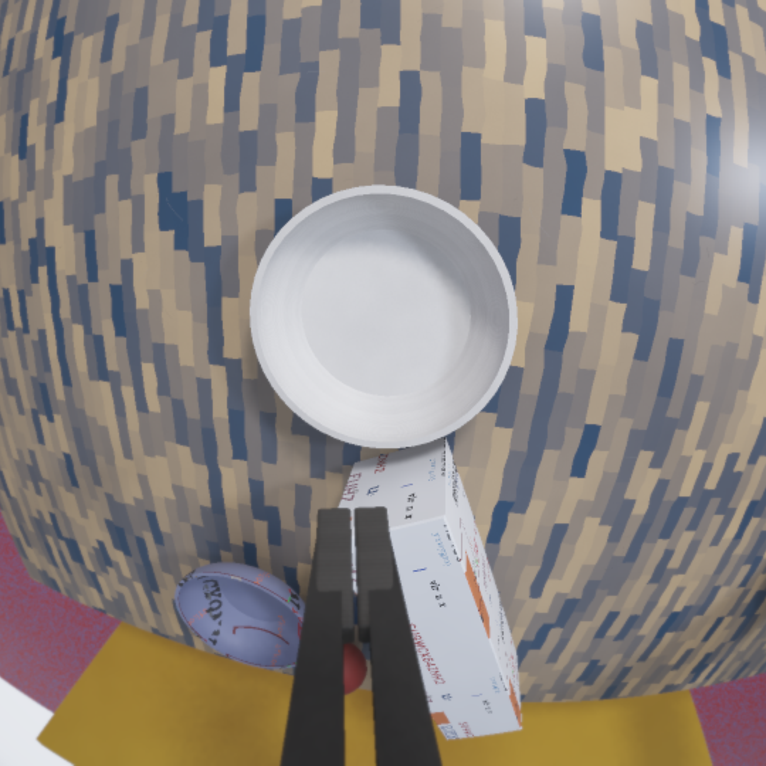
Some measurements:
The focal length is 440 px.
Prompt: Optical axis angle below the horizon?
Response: about 69 deg

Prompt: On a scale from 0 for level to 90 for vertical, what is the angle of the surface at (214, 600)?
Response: about 38 deg

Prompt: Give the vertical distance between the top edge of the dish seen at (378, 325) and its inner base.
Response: about 1.9 cm

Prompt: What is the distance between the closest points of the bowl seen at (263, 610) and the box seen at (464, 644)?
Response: about 5.9 cm

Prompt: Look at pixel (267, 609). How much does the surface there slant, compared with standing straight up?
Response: about 90 deg

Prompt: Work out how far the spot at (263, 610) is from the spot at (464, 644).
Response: about 16.0 cm

